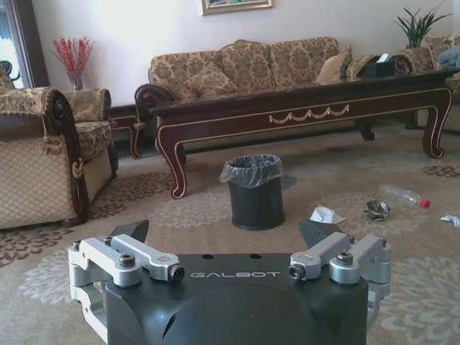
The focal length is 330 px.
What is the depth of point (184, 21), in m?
3.59
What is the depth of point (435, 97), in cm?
181.9
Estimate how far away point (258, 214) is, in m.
1.28
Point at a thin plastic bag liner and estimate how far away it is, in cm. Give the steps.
Location: (253, 171)
Edge pixels: (221, 175), (281, 168)
Size in pixels = √((281 - 221)² + (175 - 168)²) = 60 px
True size ≈ 23.9 cm
Depth = focal length × true size / size in pixels = 330 × 23.9 / 60 = 131.4 cm
